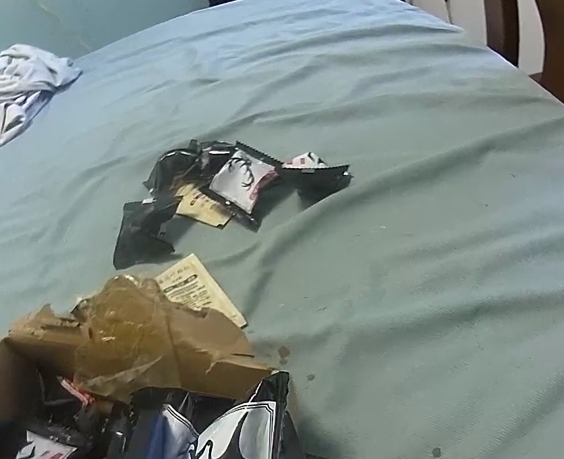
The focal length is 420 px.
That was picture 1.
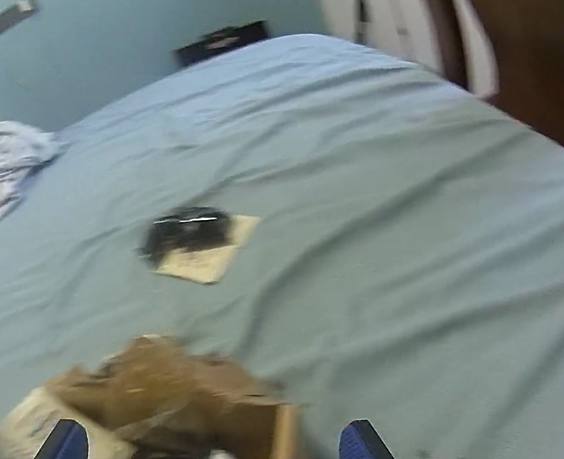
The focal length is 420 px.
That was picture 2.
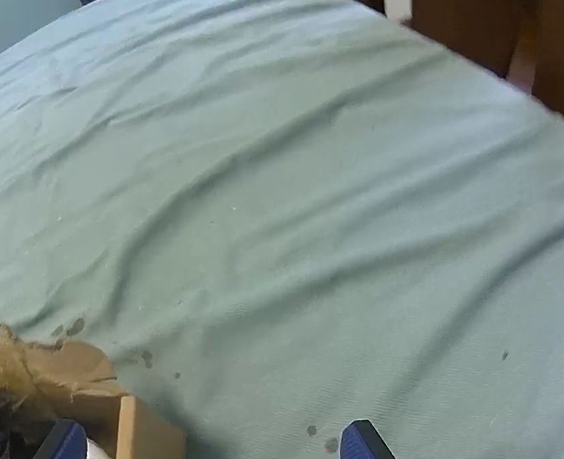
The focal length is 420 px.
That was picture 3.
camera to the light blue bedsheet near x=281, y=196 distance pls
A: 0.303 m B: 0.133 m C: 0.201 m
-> A
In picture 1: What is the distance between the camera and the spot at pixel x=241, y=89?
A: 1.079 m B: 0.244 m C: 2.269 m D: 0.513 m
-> D
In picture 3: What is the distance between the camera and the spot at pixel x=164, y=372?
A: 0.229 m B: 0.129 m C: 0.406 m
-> A
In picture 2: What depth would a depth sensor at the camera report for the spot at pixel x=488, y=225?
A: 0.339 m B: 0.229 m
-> A
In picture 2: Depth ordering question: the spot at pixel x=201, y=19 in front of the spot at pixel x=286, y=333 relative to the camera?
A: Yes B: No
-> B
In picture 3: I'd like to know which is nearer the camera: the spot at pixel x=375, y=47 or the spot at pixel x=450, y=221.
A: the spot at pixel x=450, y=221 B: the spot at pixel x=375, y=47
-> A
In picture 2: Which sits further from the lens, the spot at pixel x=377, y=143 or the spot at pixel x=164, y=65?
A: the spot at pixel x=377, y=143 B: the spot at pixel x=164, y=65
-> B
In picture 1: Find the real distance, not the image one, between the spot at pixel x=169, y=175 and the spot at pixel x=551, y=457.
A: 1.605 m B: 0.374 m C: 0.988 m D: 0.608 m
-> B
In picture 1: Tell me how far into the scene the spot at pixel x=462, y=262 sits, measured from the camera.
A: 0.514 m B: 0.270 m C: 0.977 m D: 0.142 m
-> B
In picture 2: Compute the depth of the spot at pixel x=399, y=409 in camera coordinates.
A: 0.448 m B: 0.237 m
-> B
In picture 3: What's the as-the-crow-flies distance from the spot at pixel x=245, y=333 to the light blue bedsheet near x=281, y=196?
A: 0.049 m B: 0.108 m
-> B
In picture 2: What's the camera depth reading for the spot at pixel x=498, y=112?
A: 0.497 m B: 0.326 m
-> A
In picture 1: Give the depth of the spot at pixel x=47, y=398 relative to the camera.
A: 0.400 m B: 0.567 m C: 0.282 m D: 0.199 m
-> D
